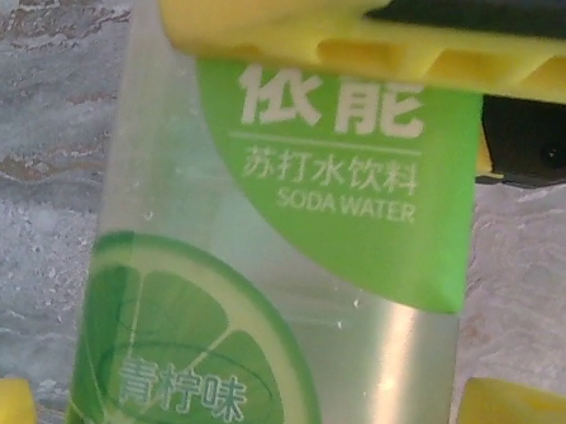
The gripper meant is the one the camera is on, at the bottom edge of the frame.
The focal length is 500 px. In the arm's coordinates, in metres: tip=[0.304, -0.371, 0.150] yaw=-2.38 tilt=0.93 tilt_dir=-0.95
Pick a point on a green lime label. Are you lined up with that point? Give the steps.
Green lime label: pixel (270, 336)
Spot straight below the gripper: (244, 407)
Error right in the image: about -0.003 m
Error up in the image: about 0.004 m
Image right, in the arm's axes = (cos(yaw), sin(yaw)) = (cos(-2.38), sin(-2.38)) = (-0.724, -0.690)
Image up, in the arm's axes = (-sin(yaw), cos(yaw)) = (0.690, -0.724)
Move = error right * image right + error up * image up = -0.003 * (-0.724, -0.690) + 0.004 * (0.690, -0.724) = (0.005, -0.001) m
Target = tip + move = (0.304, -0.371) + (0.005, -0.001) = (0.309, -0.372) m
Length of the move = sqrt(0.005^2 + (-0.001)^2) = 0.005 m
Lined up (within 0.02 m)? 0.005 < 0.02, so yes
